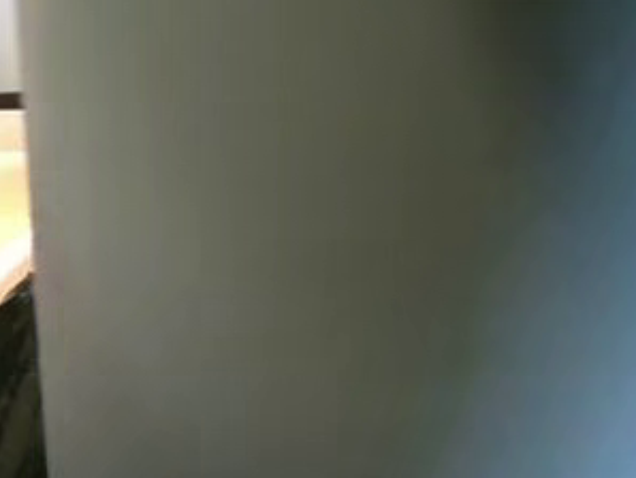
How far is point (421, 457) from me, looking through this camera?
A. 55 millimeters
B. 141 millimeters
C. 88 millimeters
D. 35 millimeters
A.
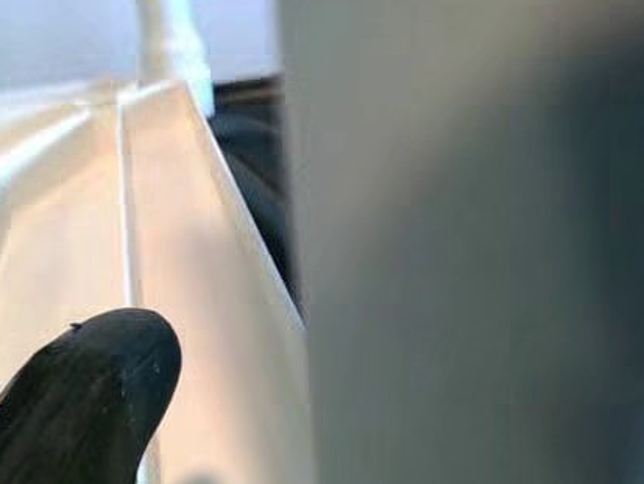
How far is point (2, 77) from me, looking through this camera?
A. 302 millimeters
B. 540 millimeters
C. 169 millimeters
B.
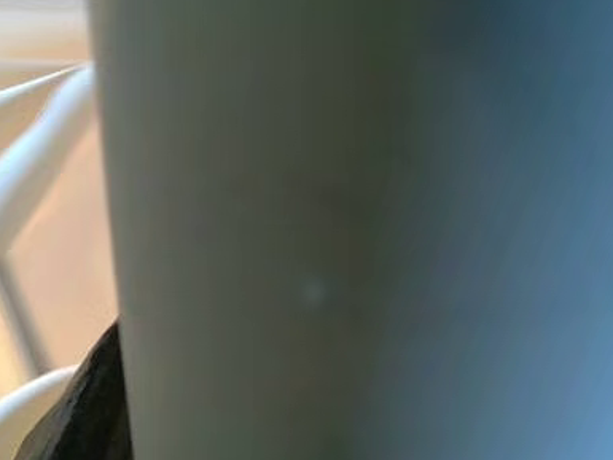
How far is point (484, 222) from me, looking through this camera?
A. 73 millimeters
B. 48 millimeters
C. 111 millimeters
B.
